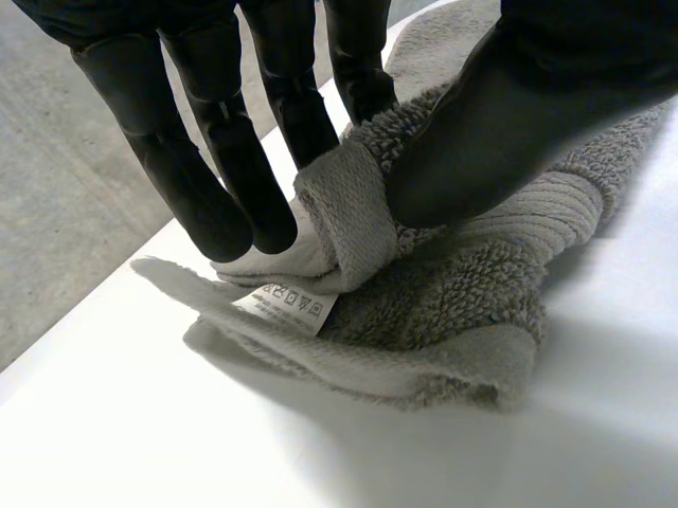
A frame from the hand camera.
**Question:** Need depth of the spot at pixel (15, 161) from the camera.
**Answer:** Roughly 20.3 inches

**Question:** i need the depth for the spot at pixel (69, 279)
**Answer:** Roughly 22.1 inches

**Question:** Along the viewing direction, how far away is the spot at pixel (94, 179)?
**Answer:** Roughly 22.5 inches

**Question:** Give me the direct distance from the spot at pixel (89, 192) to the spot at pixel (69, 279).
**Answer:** Roughly 4.8 inches

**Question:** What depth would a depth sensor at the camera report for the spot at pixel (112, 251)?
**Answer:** Roughly 23.2 inches

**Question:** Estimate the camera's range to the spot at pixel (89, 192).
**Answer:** Roughly 22.3 inches

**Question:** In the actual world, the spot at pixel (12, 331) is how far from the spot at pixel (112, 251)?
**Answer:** Roughly 6.1 inches

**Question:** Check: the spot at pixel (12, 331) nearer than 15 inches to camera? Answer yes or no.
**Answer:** No

